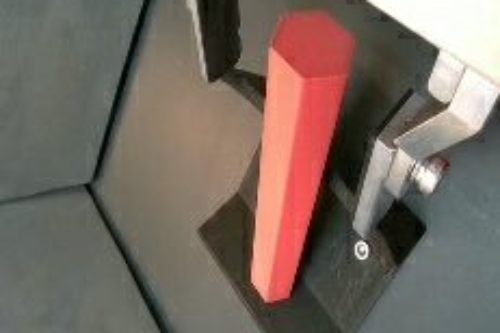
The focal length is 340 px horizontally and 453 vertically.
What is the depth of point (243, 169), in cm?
27.6
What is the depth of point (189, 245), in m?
0.319
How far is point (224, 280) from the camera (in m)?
0.298
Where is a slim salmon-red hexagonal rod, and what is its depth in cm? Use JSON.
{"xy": [310, 55], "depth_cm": 11.9}
